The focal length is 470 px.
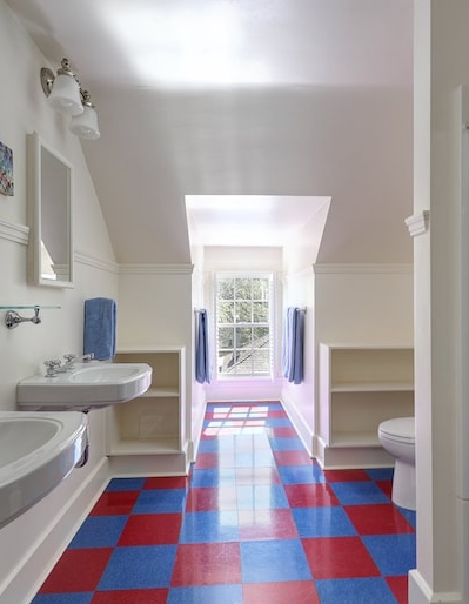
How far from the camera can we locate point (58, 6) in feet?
6.43

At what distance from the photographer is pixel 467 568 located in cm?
149

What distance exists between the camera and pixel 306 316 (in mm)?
4157

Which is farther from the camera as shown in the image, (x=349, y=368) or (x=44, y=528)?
(x=349, y=368)

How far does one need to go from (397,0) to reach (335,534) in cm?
233

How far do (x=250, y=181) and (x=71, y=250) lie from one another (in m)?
1.25

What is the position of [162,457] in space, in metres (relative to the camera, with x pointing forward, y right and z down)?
(3.20, -0.49, 1.09)

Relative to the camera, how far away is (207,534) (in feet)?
7.62

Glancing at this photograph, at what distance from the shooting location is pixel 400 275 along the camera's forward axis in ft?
12.2

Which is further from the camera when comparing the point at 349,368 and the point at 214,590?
the point at 349,368

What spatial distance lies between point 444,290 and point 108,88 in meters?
1.95

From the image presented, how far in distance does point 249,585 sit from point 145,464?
1524 millimetres

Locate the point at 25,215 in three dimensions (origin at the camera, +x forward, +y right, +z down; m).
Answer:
(2.05, -0.87, -0.35)

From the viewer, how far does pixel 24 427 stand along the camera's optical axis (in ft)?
4.31

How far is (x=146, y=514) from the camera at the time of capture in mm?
2586

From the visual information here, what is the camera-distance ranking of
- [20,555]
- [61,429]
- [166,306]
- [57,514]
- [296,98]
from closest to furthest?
[61,429], [20,555], [57,514], [296,98], [166,306]

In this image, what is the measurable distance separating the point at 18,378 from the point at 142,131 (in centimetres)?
158

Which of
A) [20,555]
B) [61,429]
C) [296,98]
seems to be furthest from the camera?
[296,98]

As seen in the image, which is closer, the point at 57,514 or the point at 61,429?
the point at 61,429

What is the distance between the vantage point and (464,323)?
1.58 metres

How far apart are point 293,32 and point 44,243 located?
139 centimetres

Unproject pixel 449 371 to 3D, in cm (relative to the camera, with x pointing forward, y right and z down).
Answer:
(160, 75, 25)

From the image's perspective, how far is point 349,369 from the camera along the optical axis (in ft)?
12.2
